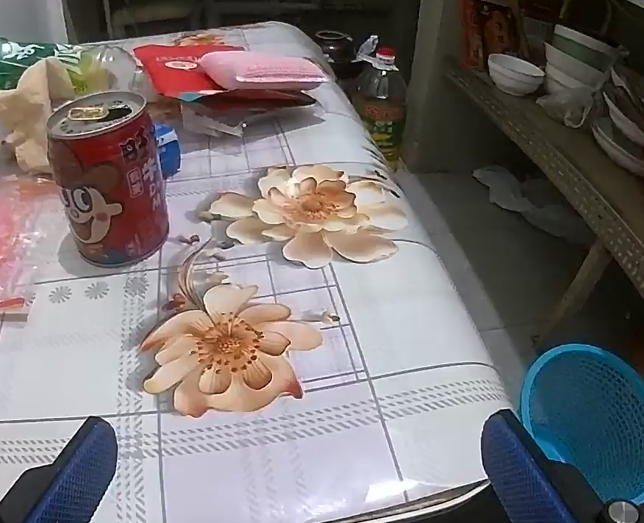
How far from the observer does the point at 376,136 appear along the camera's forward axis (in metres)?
1.173

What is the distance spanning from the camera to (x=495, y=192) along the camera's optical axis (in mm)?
1198

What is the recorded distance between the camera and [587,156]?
68.7 cm

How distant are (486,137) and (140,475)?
1.267m

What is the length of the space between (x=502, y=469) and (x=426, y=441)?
10.1 cm

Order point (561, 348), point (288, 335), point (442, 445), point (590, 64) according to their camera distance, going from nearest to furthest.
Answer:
point (442, 445), point (288, 335), point (561, 348), point (590, 64)

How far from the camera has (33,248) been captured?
0.265 m

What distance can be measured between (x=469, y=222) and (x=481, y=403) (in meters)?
0.980

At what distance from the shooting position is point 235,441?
185mm

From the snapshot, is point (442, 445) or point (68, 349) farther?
point (68, 349)

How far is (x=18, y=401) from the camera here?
0.183m

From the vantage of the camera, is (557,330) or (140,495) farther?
(557,330)

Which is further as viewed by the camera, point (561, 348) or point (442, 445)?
point (561, 348)

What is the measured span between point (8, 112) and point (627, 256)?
2.472 ft

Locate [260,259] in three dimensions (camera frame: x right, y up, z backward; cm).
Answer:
(-3.7, 0.1, -27.0)

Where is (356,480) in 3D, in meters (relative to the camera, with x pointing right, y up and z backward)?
(0.016, -0.092, -0.175)

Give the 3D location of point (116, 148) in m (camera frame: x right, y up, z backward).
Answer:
(-0.105, 0.060, -0.212)

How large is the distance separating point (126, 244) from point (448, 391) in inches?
7.74

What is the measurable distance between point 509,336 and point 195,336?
0.784m

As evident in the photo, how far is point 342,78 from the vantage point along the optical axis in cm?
122.0

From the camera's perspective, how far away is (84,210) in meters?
0.227

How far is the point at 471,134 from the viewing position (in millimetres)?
1201

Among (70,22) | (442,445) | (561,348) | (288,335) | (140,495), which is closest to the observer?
(140,495)
